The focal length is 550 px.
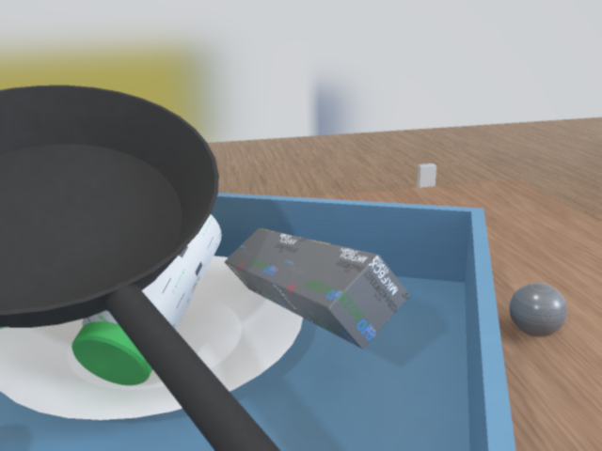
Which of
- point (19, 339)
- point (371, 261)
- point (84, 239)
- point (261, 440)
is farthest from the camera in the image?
point (19, 339)

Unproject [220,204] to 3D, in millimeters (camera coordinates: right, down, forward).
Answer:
(-82, -22, 562)

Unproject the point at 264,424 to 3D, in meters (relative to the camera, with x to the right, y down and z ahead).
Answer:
(-0.023, 0.127, 0.353)

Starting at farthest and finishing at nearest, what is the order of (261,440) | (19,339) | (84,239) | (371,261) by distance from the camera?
1. (19,339)
2. (84,239)
3. (371,261)
4. (261,440)

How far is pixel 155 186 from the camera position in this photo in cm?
44.8

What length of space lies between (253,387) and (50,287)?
152mm

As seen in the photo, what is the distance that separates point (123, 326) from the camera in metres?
0.305

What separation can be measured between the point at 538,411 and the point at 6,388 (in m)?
0.348

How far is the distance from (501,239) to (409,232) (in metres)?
0.165

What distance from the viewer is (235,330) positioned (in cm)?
45.0

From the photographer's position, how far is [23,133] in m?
0.459

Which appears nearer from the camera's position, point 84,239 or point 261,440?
point 261,440

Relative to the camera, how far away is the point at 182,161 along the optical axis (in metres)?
0.446

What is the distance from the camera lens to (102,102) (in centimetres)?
46.8

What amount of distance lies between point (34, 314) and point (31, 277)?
0.070 m

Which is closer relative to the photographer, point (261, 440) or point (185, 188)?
point (261, 440)

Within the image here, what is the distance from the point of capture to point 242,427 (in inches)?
9.63

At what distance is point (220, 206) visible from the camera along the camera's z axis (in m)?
0.563

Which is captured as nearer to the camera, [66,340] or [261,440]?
[261,440]

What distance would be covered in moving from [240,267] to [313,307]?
124 mm

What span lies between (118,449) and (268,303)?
174mm

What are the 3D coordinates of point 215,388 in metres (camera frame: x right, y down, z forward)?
(-0.040, 0.078, 0.262)

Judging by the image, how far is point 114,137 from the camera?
473 mm
